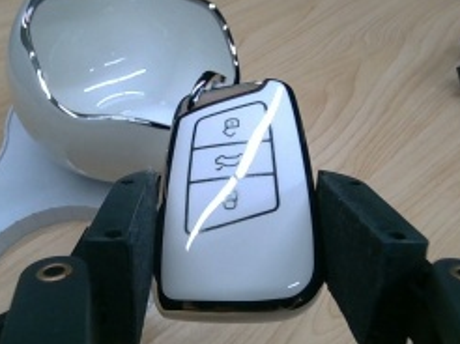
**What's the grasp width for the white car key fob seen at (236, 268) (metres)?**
0.041 m

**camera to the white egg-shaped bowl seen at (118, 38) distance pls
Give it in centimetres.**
27.1 cm

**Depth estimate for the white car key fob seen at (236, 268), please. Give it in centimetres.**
9.4 cm

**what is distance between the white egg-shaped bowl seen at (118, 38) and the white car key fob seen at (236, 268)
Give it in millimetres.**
220 mm

